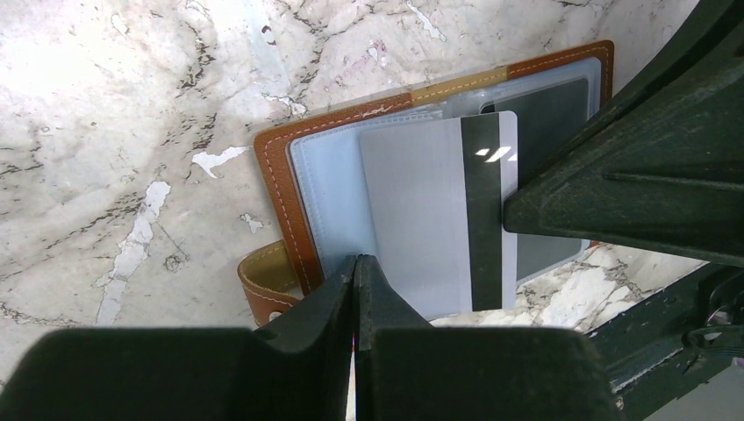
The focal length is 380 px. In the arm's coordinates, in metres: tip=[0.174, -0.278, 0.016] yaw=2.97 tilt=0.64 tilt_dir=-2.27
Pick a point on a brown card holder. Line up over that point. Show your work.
Brown card holder: at (280, 267)
Spot straight below the gripper: (350, 254)
Error right in the picture ~ -0.030 m
Error up in the picture ~ 0.001 m
Picture right, in the arm's axes = (cos(yaw), sin(yaw)) = (cos(2.97), sin(2.97)) = (-0.985, 0.171)
Picture up, in the arm's axes = (-sin(yaw), cos(yaw)) = (-0.171, -0.985)
Move = error right * picture right + error up * picture up = -0.030 * (-0.985, 0.171) + 0.001 * (-0.171, -0.985) = (0.029, -0.006) m
Goal = tip + move = (0.174, -0.278) + (0.029, -0.006) = (0.203, -0.284) m
Distance to move = sqrt(0.029**2 + (-0.006)**2) = 0.030 m
Already lined up (within 0.02 m)? 0.030 >= 0.02, so no
